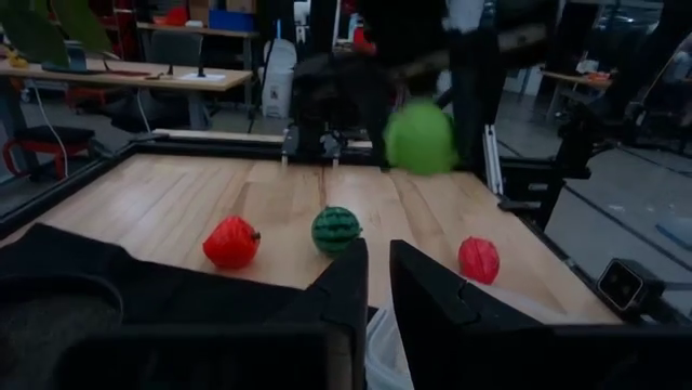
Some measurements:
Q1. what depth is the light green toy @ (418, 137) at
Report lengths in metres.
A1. 0.218 metres

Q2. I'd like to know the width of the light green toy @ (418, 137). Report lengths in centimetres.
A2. 4.2 centimetres

